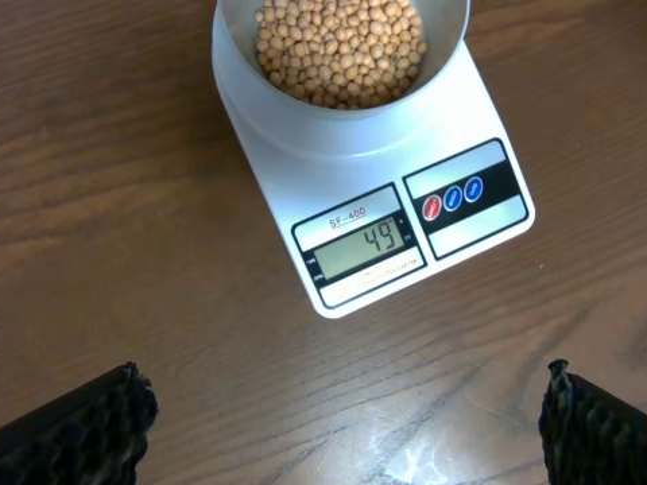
From the spot at pixel (339, 291) to the scale at (483, 236) it is 9.5 cm.
Along the camera's viewing axis, the spot at pixel (339, 291) is 26.0 cm out.
From where the picture was taken, the display at (364, 245) is about 26.1 cm away.
The distance between the camera and the scale at (483, 236) comes out to 26.5 cm.
